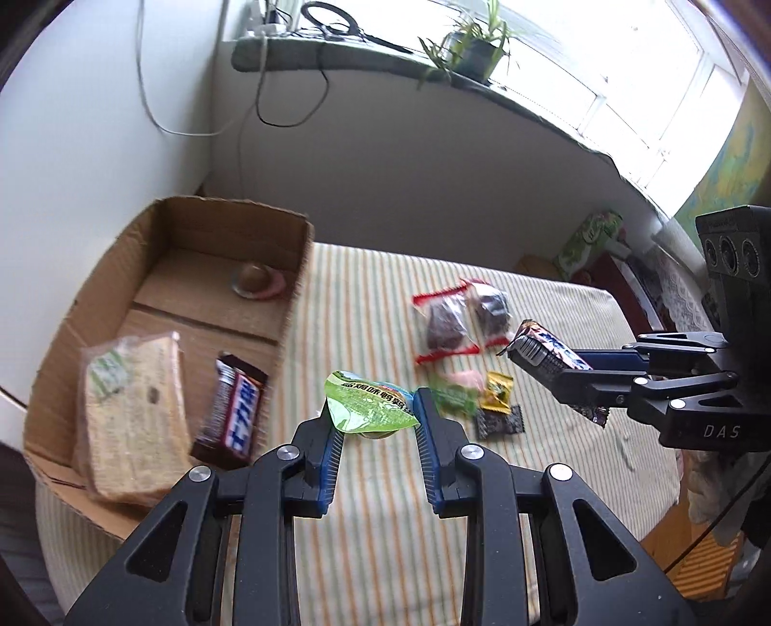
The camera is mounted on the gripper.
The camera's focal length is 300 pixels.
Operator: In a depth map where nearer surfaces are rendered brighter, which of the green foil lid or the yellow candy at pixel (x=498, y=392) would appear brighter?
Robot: the green foil lid
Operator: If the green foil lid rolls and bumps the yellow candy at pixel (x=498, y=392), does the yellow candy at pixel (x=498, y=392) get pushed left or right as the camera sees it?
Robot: right
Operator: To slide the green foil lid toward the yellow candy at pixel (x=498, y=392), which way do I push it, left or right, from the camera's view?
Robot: right
